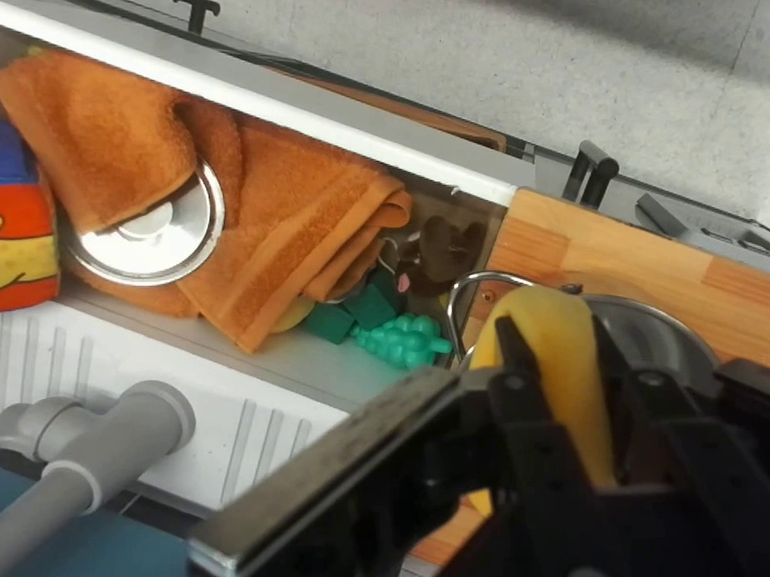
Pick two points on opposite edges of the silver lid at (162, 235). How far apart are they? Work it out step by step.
Actual size ~ 9.5 cm
Opposite edges: (94, 273), (223, 203)
Size in the image = sqrt((223 - 94)**2 + (273 - 203)**2) = 147 px
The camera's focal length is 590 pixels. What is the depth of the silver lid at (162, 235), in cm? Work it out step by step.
Depth = focal length * actual size / size in the image = 590 * 9.5 / 147 = 38.1 cm
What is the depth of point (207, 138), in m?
0.389
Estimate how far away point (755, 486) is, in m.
0.087
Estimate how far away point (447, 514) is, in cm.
12.1
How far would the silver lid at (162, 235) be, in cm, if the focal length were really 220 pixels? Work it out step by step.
Depth = focal length * actual size / size in the image = 220 * 9.5 / 147 = 14.2 cm
